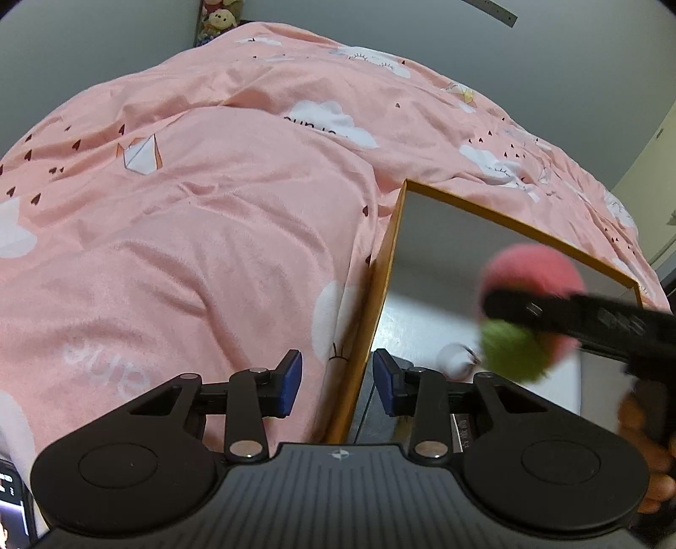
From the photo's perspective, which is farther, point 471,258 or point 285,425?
point 471,258

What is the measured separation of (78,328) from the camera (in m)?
0.111

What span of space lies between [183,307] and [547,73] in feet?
7.654

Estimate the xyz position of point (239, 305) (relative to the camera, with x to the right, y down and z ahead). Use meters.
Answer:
(-0.064, 0.015, 0.193)

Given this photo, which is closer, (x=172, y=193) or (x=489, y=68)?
(x=172, y=193)

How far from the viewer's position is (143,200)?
235mm

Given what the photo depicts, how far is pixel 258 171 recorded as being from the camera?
294 mm

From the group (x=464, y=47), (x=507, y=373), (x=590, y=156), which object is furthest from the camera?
(x=590, y=156)

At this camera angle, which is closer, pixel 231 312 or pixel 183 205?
pixel 231 312

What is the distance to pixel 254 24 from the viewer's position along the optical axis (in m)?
0.757

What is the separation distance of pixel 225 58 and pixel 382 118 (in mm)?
450

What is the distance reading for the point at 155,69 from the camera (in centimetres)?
44.1

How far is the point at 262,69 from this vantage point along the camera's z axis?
1.292 ft

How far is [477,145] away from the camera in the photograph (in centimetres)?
58.9

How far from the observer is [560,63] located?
1280 mm

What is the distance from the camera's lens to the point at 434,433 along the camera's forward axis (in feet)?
0.218

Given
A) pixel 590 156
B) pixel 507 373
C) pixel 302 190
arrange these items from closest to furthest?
pixel 507 373 → pixel 302 190 → pixel 590 156

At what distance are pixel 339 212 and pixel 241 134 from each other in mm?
151

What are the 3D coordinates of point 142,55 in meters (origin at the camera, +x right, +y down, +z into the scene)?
(-1.049, -1.209, 1.092)

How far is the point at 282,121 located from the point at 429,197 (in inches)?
9.06

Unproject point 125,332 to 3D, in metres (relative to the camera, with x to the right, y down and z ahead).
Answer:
(-0.104, 0.025, 0.126)

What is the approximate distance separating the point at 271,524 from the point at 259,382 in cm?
6.7

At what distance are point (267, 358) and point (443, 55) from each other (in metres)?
2.064
